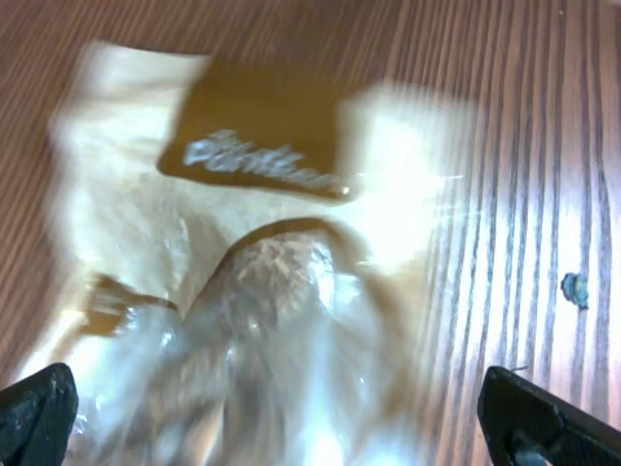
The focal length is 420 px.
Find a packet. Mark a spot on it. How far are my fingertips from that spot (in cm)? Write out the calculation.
Where the fingertips would meet: at (276, 386), depth ≈ 9.5 cm
Packet: at (243, 207), depth ≈ 18.4 cm
Ahead = object depth − fingertip depth = 18.4 − 9.5 = 8.9 cm
Right of the fingertips ≈ -1.5 cm
Down from the fingertips ≈ -4.6 cm
Total distance = √(ahead² + right² + down²) = √(8.9² + (-1.5)² + (-4.6)²) = 10.1 cm
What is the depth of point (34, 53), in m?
0.188
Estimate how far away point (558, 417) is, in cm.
6.9
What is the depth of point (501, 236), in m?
0.205
